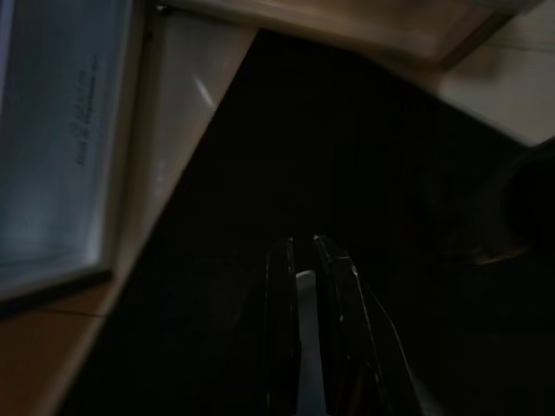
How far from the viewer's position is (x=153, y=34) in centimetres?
59.1

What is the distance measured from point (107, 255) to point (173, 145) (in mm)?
213

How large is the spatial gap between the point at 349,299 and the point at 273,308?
0.052ft

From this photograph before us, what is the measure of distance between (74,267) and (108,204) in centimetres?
10.8

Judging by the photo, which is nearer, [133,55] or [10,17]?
[10,17]

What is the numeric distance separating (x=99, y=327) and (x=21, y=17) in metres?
0.473

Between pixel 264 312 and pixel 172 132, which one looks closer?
pixel 264 312

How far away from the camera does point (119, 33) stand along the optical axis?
49.5cm

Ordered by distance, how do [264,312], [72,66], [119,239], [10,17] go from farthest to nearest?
[119,239] → [72,66] → [10,17] → [264,312]

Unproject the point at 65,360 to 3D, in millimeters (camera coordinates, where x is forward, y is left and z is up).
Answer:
(595, 374, -258)

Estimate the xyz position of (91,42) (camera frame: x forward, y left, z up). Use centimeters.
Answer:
(45.9, 25.5, 23.0)

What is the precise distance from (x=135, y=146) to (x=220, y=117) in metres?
0.155

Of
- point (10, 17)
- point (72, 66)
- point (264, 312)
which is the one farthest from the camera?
point (72, 66)

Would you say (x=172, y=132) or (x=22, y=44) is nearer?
(x=22, y=44)

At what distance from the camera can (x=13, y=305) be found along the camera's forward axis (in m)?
0.356

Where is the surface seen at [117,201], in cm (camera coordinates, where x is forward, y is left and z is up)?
(55.5, 26.3, 1.7)

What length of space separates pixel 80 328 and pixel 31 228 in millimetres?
242

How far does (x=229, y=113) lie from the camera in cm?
61.2

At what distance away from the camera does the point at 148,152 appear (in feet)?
1.954

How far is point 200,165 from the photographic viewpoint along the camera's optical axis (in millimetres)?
605

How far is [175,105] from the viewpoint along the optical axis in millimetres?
602

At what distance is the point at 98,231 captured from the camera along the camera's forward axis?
0.514 meters

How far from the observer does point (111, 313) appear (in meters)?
0.593
